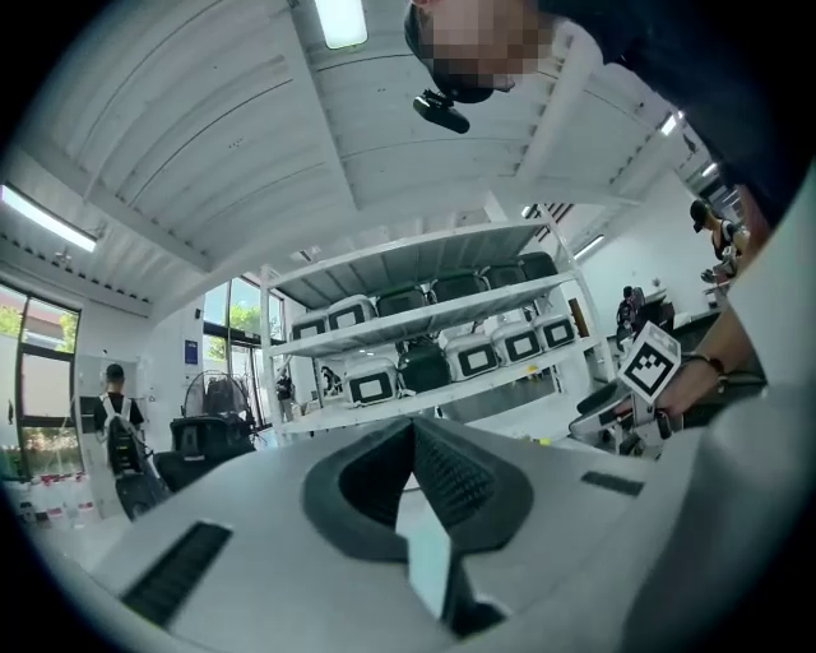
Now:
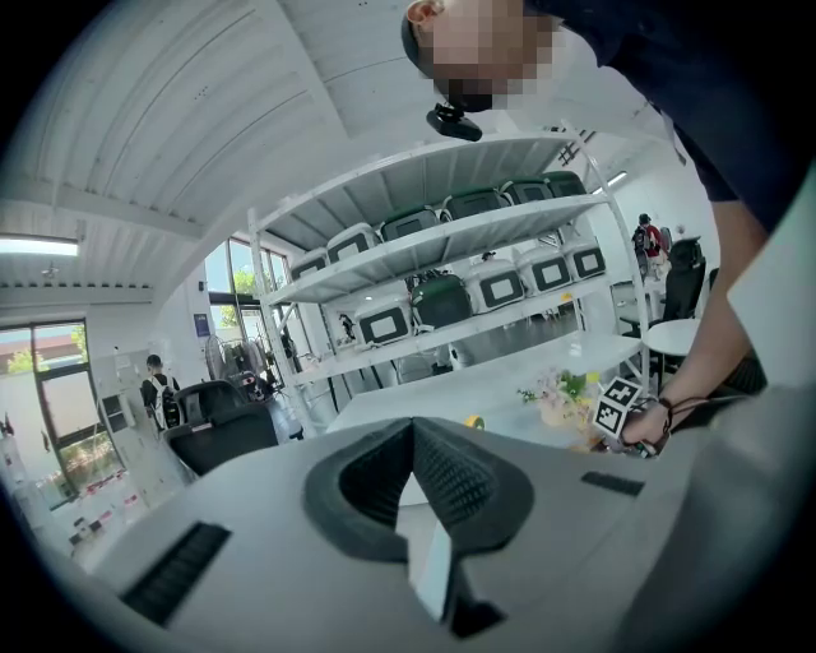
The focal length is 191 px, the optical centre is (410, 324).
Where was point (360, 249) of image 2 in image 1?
[357, 320]
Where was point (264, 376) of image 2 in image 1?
[243, 416]
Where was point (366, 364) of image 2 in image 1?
[351, 421]
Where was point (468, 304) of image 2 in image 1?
[447, 372]
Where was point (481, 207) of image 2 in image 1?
[461, 291]
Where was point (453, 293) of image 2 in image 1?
[434, 363]
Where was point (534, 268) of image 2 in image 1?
[507, 341]
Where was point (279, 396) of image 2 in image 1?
[256, 438]
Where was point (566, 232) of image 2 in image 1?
[541, 304]
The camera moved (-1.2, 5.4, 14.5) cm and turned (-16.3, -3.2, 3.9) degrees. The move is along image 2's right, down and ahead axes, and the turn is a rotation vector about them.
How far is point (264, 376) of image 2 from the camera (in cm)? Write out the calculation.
Match in image 1: (243, 416)
Lens distortion: too large to triangulate
Estimated depth ≈ 374.6 cm
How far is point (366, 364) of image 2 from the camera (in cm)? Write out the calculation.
Match in image 1: (351, 421)
Lens distortion: too large to triangulate
Estimated depth ≈ 80.1 cm
